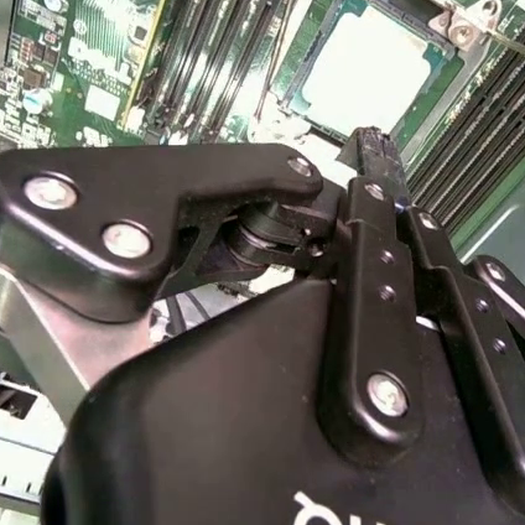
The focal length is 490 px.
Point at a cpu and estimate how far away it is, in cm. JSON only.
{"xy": [368, 67], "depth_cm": 19.6}
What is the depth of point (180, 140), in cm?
20.7
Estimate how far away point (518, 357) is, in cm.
9.2
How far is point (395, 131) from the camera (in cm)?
21.7
